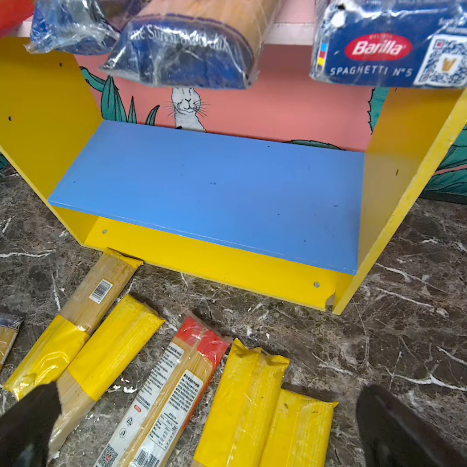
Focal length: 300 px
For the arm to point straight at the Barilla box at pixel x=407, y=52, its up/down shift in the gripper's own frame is 93 mm up.
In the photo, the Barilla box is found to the right of the gripper.
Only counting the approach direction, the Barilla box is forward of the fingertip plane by 84 mm.
